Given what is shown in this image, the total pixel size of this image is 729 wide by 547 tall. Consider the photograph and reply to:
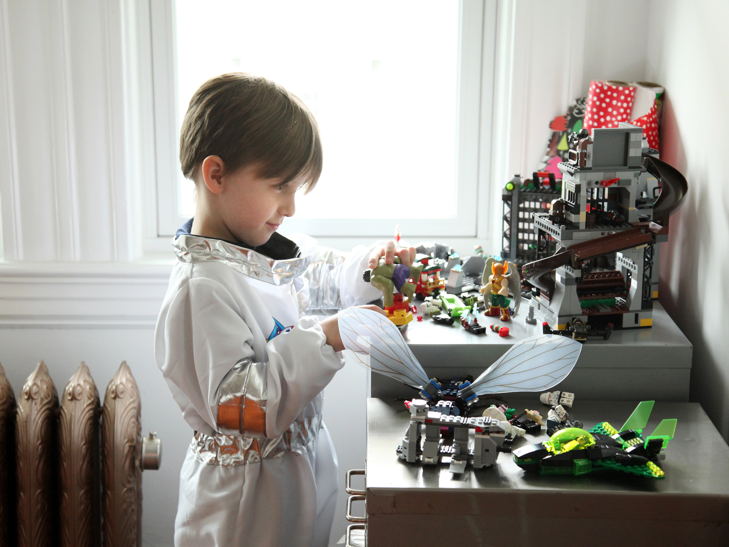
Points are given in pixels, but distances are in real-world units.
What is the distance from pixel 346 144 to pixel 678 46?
0.72m

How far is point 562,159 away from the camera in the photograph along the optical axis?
49.9 inches

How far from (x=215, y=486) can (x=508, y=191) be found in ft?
2.40

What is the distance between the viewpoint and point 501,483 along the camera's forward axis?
28.5 inches

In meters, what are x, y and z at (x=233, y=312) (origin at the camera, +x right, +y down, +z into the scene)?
(-0.17, 0.05, 0.90)

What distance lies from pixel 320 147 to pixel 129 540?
895 mm

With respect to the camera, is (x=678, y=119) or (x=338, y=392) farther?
(x=338, y=392)

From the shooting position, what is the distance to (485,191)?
1.61 metres

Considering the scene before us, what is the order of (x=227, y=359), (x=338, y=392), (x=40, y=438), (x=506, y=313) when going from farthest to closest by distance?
(x=338, y=392)
(x=40, y=438)
(x=506, y=313)
(x=227, y=359)

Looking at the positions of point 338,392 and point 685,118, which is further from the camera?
point 338,392

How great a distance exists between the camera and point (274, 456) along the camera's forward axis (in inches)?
38.9

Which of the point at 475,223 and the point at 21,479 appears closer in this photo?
the point at 21,479

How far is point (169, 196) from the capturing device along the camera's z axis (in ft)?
5.19

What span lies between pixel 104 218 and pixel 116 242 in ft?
0.19

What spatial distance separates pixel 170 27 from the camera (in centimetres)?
151

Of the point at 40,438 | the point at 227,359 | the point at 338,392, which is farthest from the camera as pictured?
the point at 338,392

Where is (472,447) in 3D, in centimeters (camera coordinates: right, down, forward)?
(12, 20, 78)

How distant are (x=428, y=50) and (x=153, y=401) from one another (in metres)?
1.02

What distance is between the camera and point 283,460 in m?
1.00

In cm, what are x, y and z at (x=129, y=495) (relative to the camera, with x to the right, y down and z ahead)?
(-46, 44, 134)

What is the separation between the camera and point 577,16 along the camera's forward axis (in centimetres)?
140

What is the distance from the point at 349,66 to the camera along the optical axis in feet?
5.12

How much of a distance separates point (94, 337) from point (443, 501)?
1069 millimetres
